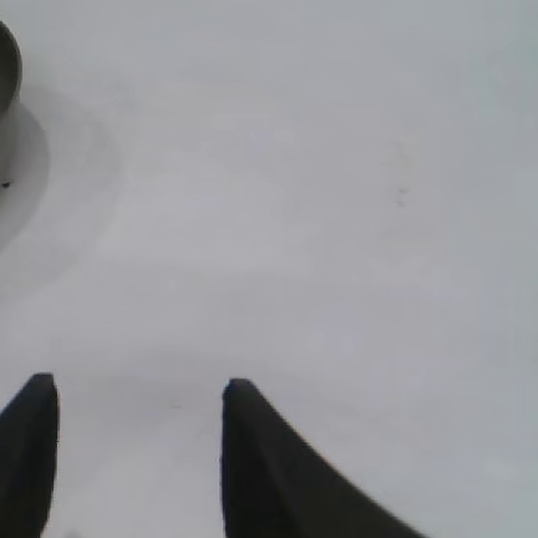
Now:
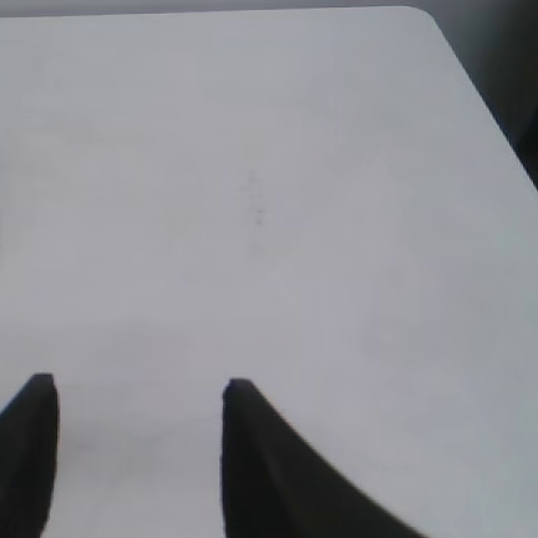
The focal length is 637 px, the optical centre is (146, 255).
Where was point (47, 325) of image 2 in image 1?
[157, 276]
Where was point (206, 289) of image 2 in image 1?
[327, 264]
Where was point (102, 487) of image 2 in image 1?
[193, 448]
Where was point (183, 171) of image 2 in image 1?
[320, 132]
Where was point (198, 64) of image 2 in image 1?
[353, 14]
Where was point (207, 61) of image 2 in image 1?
[363, 12]
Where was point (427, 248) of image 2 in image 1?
out of view
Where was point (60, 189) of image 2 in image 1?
[186, 137]
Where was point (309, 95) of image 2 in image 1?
[476, 62]
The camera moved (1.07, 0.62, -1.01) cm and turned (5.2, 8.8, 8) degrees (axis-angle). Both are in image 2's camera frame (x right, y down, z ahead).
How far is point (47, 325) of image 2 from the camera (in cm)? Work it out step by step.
In image 1: (157, 276)
Lens distortion: small
Without the rotation = (157, 276) rotated by (-5.2, -8.8, -8) degrees = (66, 340)
Disparity in x = 66 - 47 = 19 px
Pixels from centre = 66 - 146 = -80 px
Depth = (focal length · move right - pixels from centre · move ahead) / disparity = (637 · 1.07 - (-80) · (-1.01)) / 19 = (681.59 - 80.8) / 19 = 600.79 / 19 = 31.6 cm
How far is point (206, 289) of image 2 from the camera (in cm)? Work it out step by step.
In image 1: (327, 264)
Lens distortion: small
Without the rotation = (327, 264) rotated by (-5.2, -8.8, -8) degrees = (229, 303)
Disparity in x = 229 - 206 = 23 px
Pixels from centre = 229 - 146 = 83 px
Depth = (focal length · move right - pixels from centre · move ahead) / disparity = (637 · 1.07 - 83 · (-1.01)) / 23 = (681.59 - (-83.83)) / 23 = 765.42 / 23 = 33.3 cm
